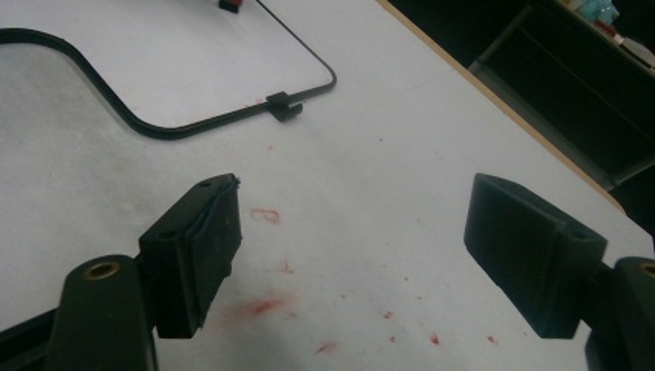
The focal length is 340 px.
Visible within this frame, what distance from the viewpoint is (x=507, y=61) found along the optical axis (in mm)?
1552

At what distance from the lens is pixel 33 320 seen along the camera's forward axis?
0.09 meters

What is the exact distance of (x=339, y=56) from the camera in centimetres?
29.9

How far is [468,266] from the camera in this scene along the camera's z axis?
0.21 m

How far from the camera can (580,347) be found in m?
0.22

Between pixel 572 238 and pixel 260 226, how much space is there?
0.12 metres

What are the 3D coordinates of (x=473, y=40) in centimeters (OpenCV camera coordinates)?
(70.7, -69.5, 161.0)

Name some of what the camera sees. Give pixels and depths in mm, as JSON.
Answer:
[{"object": "small black clip", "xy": [285, 107], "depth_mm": 216}]

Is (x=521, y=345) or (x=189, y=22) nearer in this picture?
(x=521, y=345)

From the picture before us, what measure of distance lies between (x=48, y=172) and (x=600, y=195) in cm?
51.6

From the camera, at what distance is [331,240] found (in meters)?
0.17

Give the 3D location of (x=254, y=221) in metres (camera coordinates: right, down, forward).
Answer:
(-0.035, 0.018, 0.161)

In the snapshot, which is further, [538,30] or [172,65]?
[538,30]

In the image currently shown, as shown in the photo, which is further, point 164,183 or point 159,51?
point 159,51

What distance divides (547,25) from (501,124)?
1396 millimetres

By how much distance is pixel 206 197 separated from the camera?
0.08m

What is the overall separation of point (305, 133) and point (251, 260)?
0.316 ft

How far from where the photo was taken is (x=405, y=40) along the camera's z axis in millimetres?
402
